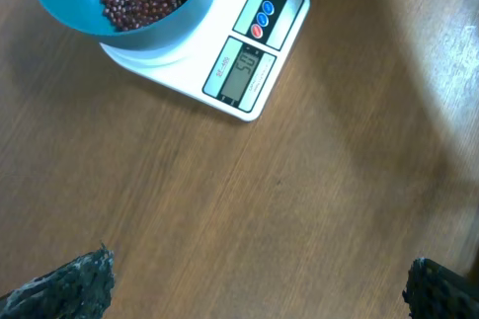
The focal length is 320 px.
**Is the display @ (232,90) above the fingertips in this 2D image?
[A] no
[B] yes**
[B]

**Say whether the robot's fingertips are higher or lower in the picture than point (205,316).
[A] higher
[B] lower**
[A]

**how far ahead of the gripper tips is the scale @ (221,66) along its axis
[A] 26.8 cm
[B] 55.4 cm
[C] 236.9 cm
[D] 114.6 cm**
[A]

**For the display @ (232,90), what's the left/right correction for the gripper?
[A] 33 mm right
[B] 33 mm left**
[B]

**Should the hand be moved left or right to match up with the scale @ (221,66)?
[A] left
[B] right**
[A]

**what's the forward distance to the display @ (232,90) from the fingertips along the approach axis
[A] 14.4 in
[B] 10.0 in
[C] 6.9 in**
[B]

